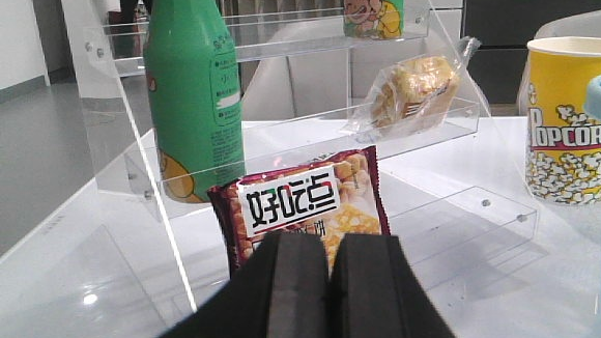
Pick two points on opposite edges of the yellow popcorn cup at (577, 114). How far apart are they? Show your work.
Real span ≈ 20.1 cm
Endpoints: (562, 204), (590, 37)
Span in pixels = sqrt((590 - 562)^2 + (204 - 37)^2) = 169 px
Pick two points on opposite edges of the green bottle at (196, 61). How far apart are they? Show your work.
Real span ≈ 6.4 cm
Endpoints: (145, 70), (235, 56)
Span in pixels = sqrt((235 - 145)^2 + (70 - 56)^2) = 91 px
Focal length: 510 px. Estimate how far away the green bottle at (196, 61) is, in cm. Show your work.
Depth = focal length * real span / span in pixels = 510 * 6.4 / 91 = 35.9 cm
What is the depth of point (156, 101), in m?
0.367
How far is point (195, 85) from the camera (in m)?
0.357
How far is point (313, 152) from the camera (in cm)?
41.8
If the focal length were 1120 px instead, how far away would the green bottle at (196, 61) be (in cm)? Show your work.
Depth = focal length * real span / span in pixels = 1120 * 6.4 / 91 = 78.8 cm
